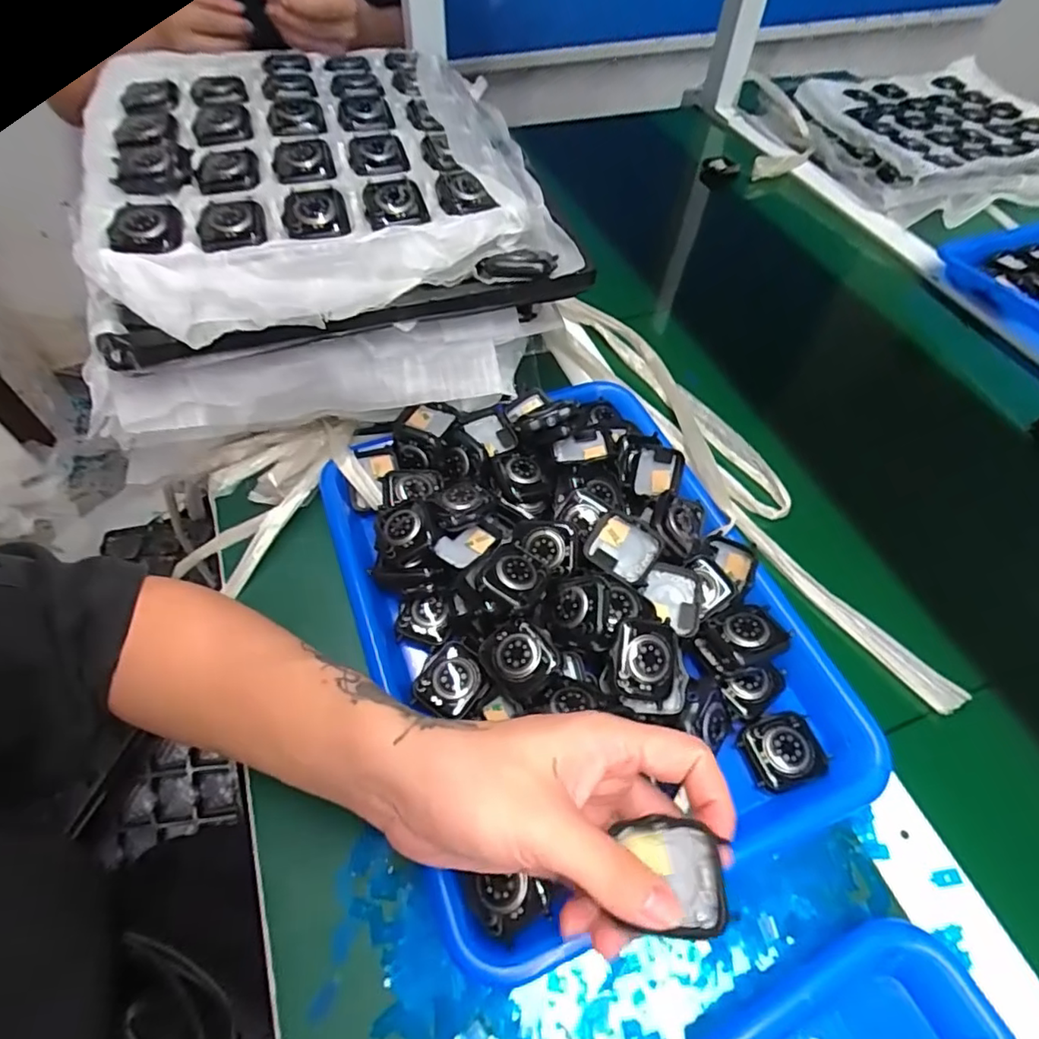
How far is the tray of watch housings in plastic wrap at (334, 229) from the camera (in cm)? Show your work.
Edges: (93, 344), (591, 265)
Real size: about 38.8 cm
Size in the image = sqrt((591 - 93)^2 + (344 - 265)^2) = 504 px
Focal length: about 590 px
Depth = focal length * real size / size in the image = 590 * 38.8 / 504 = 45.4 cm
